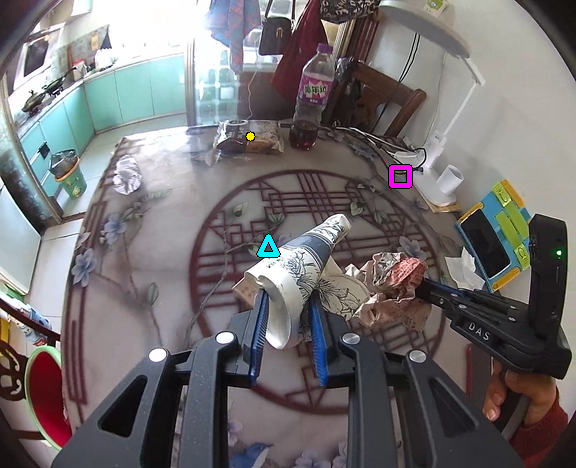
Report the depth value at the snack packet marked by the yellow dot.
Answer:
16.4 in
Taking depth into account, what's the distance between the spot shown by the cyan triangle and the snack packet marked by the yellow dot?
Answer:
9.8 in
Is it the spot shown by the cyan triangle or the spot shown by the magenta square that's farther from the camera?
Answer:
The spot shown by the magenta square
